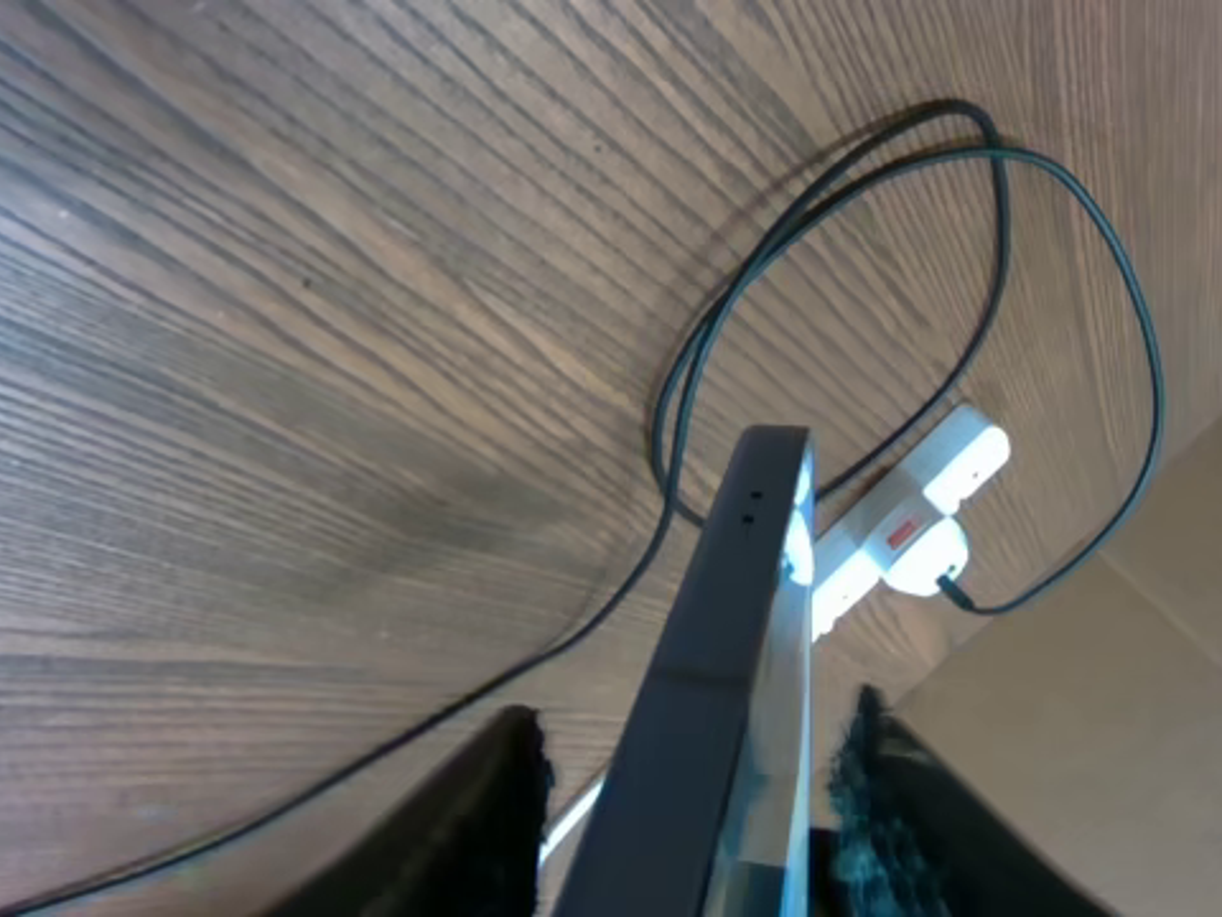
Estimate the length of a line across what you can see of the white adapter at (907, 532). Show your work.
Real span ≈ 6.7 cm
Opposite edges: (869, 494), (952, 576)
Span in the image = √((952 − 869)² + (576 − 494)²) = 117 px
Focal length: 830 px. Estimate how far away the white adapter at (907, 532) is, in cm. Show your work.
Distance from the camera = focal length × real span / span in the image = 830 × 6.7 / 117 = 47.5 cm
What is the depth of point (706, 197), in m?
0.281
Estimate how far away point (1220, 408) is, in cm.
77.0
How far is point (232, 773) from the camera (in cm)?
34.6
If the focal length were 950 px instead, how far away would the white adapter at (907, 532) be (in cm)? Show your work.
Distance from the camera = focal length × real span / span in the image = 950 × 6.7 / 117 = 54.4 cm
